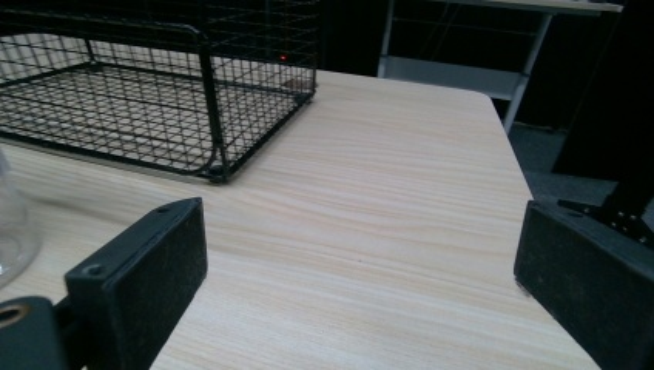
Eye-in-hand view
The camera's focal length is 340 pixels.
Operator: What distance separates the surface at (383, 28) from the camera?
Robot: Approximately 1.810 metres.
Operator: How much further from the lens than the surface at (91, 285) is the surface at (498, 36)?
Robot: 1.673 metres, approximately.
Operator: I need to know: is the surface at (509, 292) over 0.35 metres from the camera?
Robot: No.
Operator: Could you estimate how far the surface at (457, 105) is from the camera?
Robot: Roughly 0.422 metres.
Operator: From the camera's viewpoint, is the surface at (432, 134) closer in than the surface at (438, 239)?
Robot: No.
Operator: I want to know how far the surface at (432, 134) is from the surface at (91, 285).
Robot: That's roughly 0.332 metres.
